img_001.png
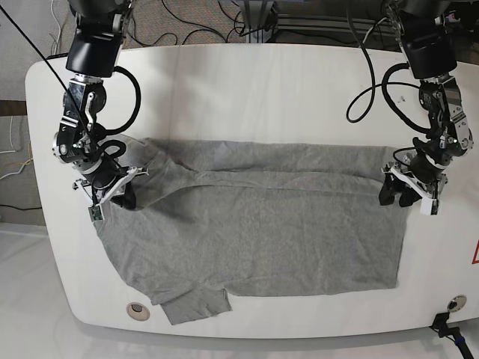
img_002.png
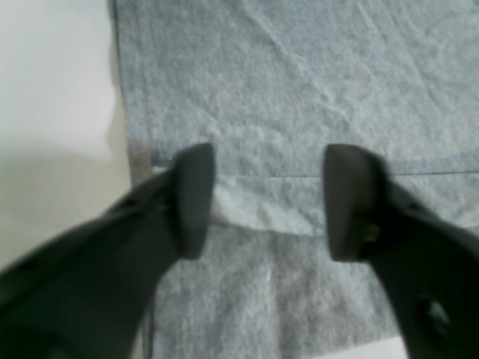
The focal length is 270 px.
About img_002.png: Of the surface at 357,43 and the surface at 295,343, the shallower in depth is the surface at 295,343.
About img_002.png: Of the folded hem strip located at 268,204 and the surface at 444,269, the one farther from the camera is the folded hem strip located at 268,204.
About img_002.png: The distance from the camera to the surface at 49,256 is 6.2 centimetres.
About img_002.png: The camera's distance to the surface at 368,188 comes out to 8.0 centimetres.
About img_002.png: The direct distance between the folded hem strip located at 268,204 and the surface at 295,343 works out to 9.0 centimetres.
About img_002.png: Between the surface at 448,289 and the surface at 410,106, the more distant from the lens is the surface at 410,106.
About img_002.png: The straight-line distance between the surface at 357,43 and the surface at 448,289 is 23.0 centimetres.
